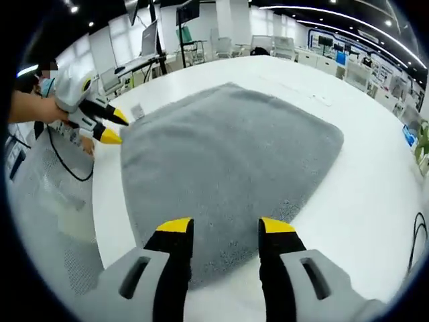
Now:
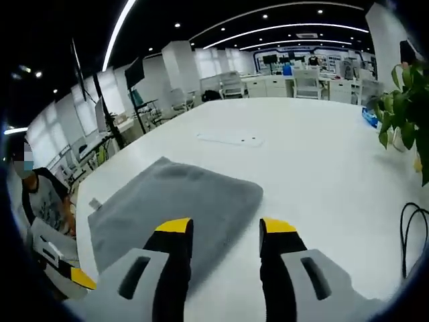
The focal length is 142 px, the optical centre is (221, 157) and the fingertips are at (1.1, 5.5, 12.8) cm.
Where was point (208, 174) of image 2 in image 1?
[292, 108]
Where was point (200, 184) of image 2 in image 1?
[283, 114]
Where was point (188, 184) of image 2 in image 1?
[270, 110]
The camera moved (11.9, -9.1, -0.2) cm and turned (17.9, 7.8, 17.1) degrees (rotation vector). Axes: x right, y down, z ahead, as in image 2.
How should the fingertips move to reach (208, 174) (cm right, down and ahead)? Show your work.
In image 1: (292, 108)
Lens distortion: too large to triangulate
Depth by eye ≈ 32.8 cm
Right of the camera = (x - centre x) · depth / focal length = (208 - 221) · 32.8 / 142 = -3.0 cm
Down from the camera = (y - centre y) · depth / focal length = (174 - 157) · 32.8 / 142 = 3.9 cm
From the fingertips = (right, down, depth) - fingertips = (-3.0, 3.9, 32.8) - (1.1, 5.5, 12.8) = (-4.1, -1.6, 20.0) cm
Between the fingers? no
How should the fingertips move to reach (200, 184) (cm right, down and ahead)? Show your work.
In image 1: (283, 114)
Lens distortion: too large to triangulate
Depth by eye ≈ 30.6 cm
Right of the camera ≈ -4.7 cm
Down from the camera ≈ 5.9 cm
From the fingertips = (right, down, depth) - fingertips = (-4.7, 5.9, 30.6) - (1.1, 5.5, 12.8) = (-5.8, 0.4, 17.8) cm
Between the fingers? no
